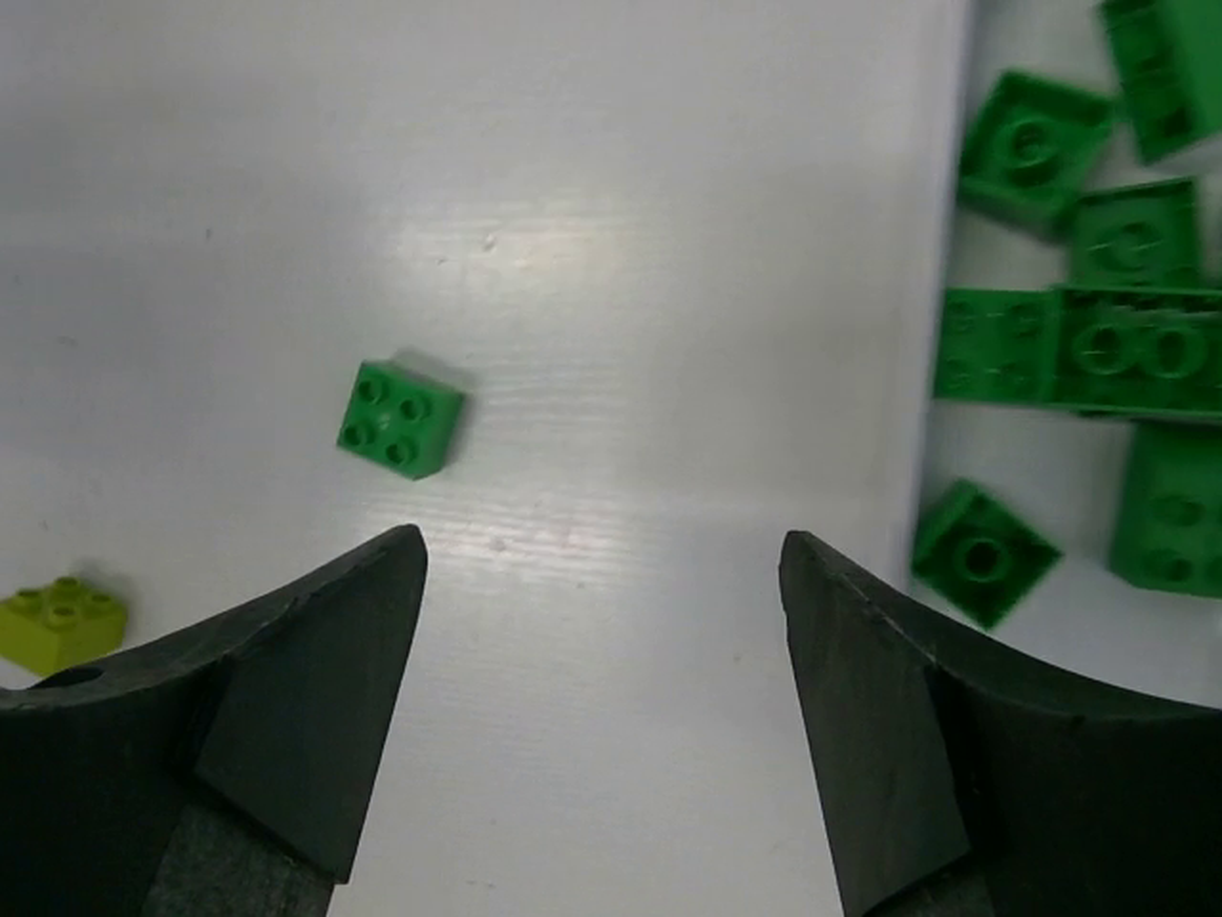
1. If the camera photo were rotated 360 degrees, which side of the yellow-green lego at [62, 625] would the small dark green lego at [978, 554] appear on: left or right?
right
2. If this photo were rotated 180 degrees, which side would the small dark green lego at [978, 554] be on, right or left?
left
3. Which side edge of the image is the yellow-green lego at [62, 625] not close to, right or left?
right
